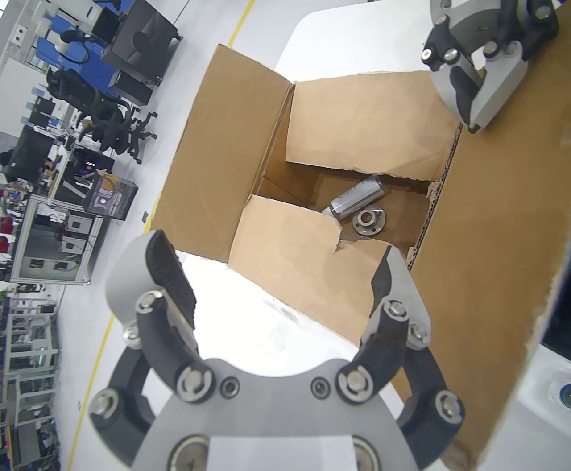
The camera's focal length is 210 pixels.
Estimate how far from the lens pixel (85, 312) is. [m]
=> ~2.90 metres.
Is the camera more than 4 metres away from pixel (252, 31)? Reply YES or NO.
=> NO.
Camera distance of pixel (196, 158), in m?
=> ~0.29 metres.
How far from the camera would you say pixel (320, 250) is, in m?
=> ~0.25 metres.
From where the camera is, is pixel (54, 221) the more distant one compared to pixel (152, 258)? Reply YES or NO.
=> YES.
For this image, determine the depth of pixel (155, 161). [m]
=> ~2.46 metres.
I'd like to know the distance between pixel (85, 312) and pixel (252, 31). [m]
=> ~4.04 metres.
